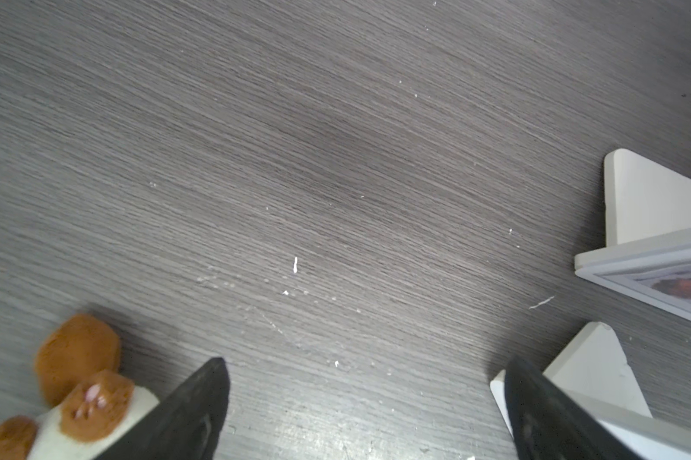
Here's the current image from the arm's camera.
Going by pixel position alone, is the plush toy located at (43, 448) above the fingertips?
No.
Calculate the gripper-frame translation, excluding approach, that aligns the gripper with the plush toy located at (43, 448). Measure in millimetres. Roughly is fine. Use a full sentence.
Lining the jaws up with the plush toy located at (43, 448) requires a translation of 145 mm to the left and 63 mm down.
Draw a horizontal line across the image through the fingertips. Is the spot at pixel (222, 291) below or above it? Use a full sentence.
The spot at pixel (222, 291) appears above the fingertips in the image.
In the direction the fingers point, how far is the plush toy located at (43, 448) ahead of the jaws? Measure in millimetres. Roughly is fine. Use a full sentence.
The remaining forward travel before the fingers are even with the plush toy located at (43, 448) is 10 mm.
